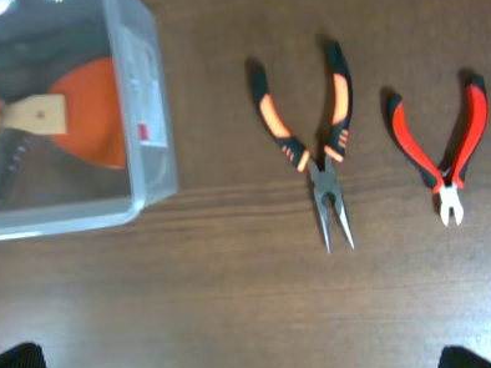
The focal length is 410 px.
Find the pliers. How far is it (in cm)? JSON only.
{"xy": [323, 176], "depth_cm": 32.7}
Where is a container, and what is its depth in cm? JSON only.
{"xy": [65, 195], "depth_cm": 39.6}
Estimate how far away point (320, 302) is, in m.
0.355
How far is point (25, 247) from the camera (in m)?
0.417
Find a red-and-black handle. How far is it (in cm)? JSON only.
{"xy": [289, 144], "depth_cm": 32.5}
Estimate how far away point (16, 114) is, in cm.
37.4
